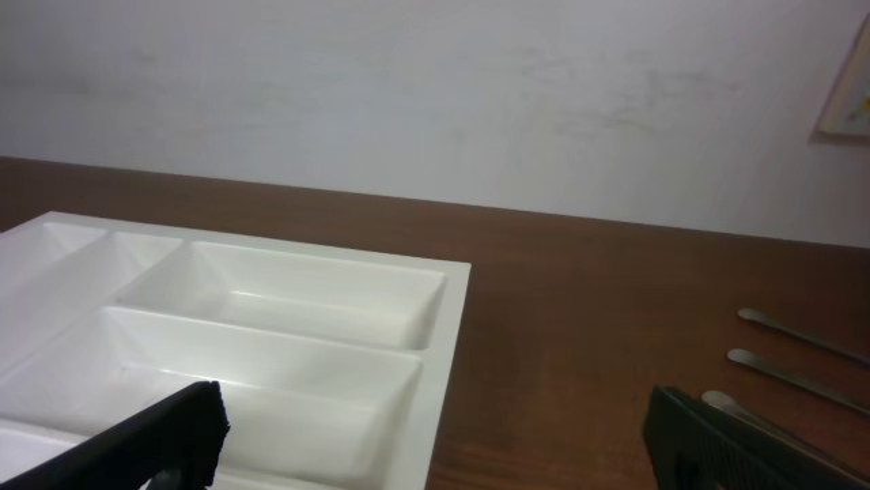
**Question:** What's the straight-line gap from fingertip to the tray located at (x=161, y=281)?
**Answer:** 35.7 centimetres

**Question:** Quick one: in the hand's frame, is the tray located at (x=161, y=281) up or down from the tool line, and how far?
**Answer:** 11.1 centimetres down

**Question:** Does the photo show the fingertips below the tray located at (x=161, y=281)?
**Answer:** yes

